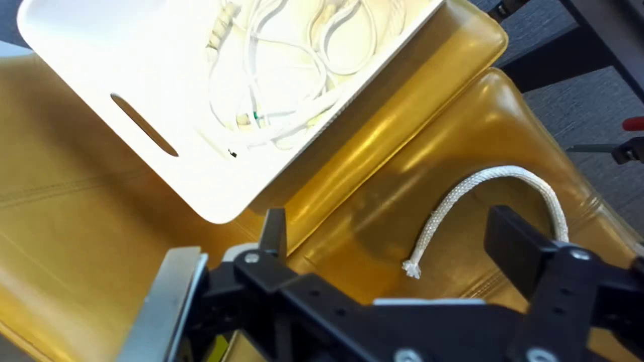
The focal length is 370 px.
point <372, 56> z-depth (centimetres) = 46
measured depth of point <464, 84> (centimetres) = 46
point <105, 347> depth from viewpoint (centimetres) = 27
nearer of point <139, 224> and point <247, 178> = point <139, 224>
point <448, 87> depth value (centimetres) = 46
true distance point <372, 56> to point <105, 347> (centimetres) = 41
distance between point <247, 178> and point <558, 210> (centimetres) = 40
